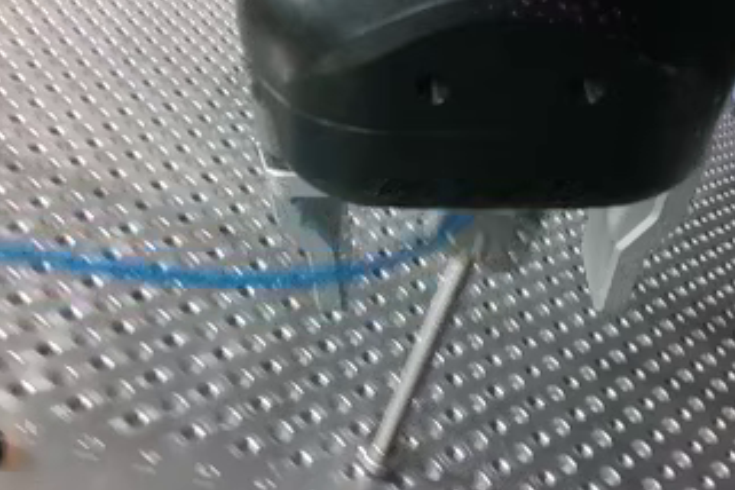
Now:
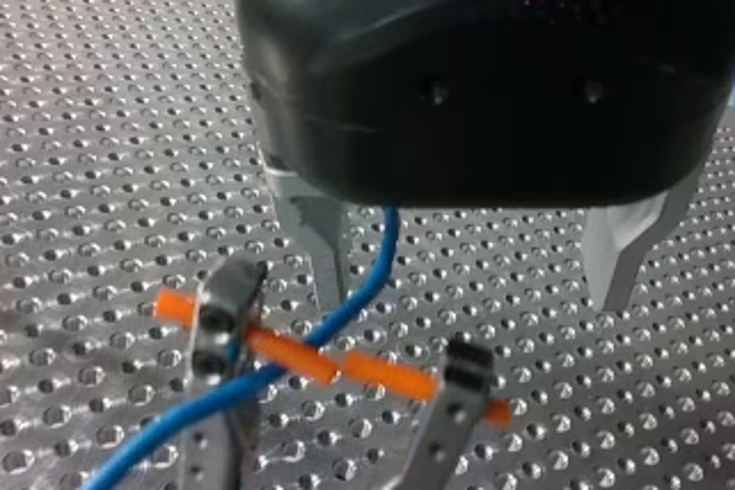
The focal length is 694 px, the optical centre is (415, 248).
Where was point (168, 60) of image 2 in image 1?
[161, 11]
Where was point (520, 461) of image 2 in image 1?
[514, 288]
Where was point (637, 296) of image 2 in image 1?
hidden
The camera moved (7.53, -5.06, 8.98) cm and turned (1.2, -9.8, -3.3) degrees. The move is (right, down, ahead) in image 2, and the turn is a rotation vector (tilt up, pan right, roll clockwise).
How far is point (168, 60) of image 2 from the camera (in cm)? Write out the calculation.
Same point in image 1: (161, 11)
Lens distortion: small
With the camera's turn undone = (161, 11) rotated by (-1.2, 9.8, 3.3) degrees = (303, 27)
Disparity in x = 303 - 168 = 135 px
Pixels from centre = 303 - 415 = -112 px
Depth = (focal length * move right - pixels from centre * move ahead) / disparity = (694 * 7.53 - (-112) * 8.98) / 135 = (5225.82 - (-1005.76)) / 135 = 6231.58 / 135 = 46.2 cm
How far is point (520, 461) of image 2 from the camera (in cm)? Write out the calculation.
Same point in image 1: (514, 288)
Lens distortion: small
With the camera's turn undone = (514, 288) rotated by (-1.2, 9.8, 3.3) degrees = (637, 314)
Disparity in y = 314 - 461 = -147 px
Pixels from centre = 314 - 248 = 66 px
Depth = (focal length * move down - pixels from centre * move ahead) / disparity = (694 * (-5.06) - 66 * 8.98) / (-147) = (-3511.64 - 592.68) / (-147) = -4104.32 / (-147) = 27.9 cm
